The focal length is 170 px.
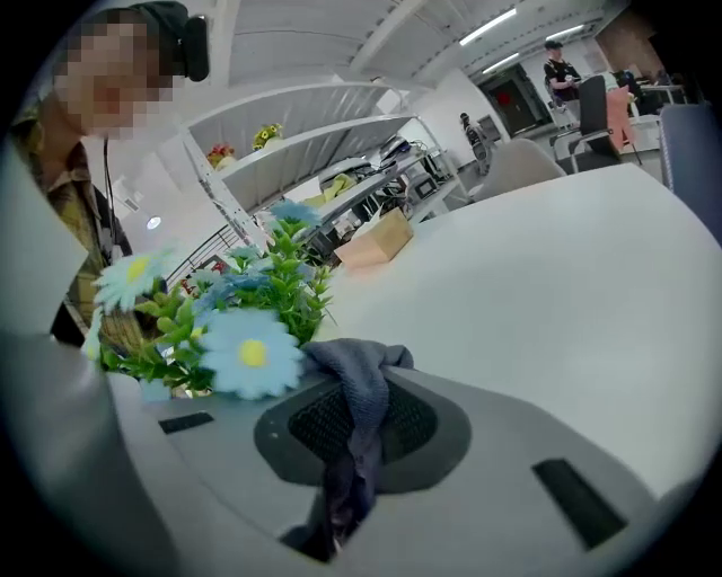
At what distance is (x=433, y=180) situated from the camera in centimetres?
157.0

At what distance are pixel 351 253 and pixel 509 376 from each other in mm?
434

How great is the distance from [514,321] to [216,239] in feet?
24.977

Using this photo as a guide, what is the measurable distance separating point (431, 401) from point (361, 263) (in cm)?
42.8

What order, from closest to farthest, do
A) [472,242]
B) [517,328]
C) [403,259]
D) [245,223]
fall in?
[517,328], [472,242], [403,259], [245,223]

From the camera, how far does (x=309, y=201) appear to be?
965mm

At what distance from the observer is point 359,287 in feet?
1.255

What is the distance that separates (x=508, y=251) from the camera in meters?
0.172

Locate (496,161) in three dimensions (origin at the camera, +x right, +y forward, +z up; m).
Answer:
(0.668, 0.643, 0.621)

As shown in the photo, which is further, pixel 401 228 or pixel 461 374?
pixel 401 228

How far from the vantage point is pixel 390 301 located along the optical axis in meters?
0.261

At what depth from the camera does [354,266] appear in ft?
1.702

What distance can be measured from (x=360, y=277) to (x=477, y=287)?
29.3 cm

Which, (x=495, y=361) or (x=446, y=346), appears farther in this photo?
(x=446, y=346)

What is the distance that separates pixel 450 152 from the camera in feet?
13.109

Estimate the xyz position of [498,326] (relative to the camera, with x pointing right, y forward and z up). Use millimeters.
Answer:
(111, 122, -38)

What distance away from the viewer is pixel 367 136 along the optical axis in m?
1.298

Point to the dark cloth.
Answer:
[359, 384]
